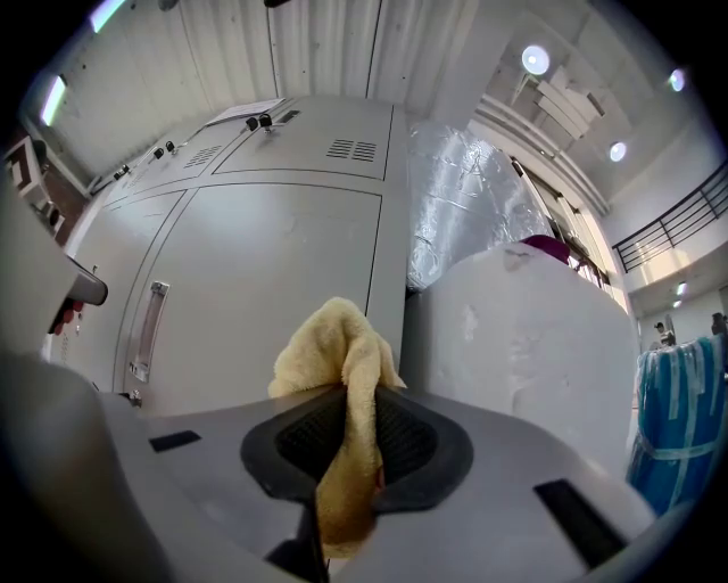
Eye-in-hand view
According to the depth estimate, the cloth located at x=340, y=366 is 11 cm from the camera.
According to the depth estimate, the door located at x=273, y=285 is 13 cm from the camera.
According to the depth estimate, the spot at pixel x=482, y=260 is 10 cm from the camera.
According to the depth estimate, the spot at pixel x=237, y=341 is 12 cm from the camera.
